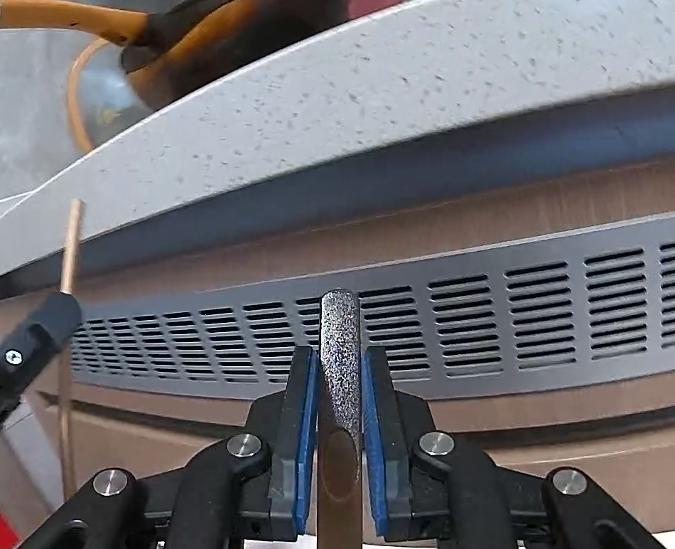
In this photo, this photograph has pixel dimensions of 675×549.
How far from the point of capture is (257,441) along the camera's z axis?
81mm

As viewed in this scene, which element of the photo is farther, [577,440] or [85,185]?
[85,185]

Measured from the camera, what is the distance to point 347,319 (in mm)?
132

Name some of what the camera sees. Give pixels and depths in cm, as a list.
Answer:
- grey vent grille (555, 313): 18.7 cm
- metal utensil handle (339, 370): 12.1 cm

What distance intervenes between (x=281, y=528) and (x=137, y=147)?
218mm

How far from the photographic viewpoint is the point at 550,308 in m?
0.19

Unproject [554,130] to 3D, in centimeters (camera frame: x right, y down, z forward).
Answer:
(9.3, -6.0, 16.3)

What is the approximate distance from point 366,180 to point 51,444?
623mm

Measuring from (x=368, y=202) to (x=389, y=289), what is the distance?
0.04 meters

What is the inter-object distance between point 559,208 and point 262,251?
0.15m

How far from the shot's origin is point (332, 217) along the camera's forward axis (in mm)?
218

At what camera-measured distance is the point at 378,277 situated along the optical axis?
0.22 metres

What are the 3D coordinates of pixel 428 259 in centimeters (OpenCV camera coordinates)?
(4.3, -0.7, 20.3)

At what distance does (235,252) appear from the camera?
24.9 centimetres

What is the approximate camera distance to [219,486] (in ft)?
0.22

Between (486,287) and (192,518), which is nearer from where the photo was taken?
(192,518)

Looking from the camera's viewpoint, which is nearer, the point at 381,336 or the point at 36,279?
the point at 381,336

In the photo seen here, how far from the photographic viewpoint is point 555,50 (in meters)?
0.13
